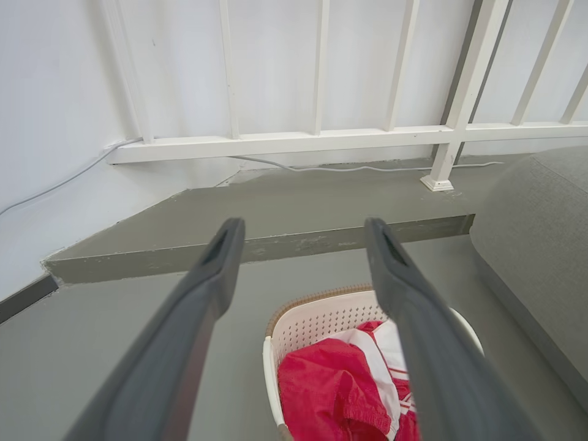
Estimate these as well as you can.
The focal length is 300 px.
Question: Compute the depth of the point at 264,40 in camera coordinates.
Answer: 79.3 centimeters

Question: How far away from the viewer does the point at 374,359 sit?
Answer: 47.5 centimeters

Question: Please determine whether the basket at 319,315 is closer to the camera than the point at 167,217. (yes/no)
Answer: Yes

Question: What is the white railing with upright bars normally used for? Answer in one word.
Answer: Safety

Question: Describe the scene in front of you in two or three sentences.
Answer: A light-coloured basket holding red and white fabric sits on a grey floor between your gripper's two fingers. Behind it is a raised grey ledge with a white railing against a white wall. A rounded grey piece, possibly upholstered furniture, is on the right, and a thin white cable runs along the wall.

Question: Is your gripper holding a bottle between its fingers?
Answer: No, there is no bottle between your gripper's fingers.

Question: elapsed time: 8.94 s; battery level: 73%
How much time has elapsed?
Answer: The elapsed time is 8.94 s.

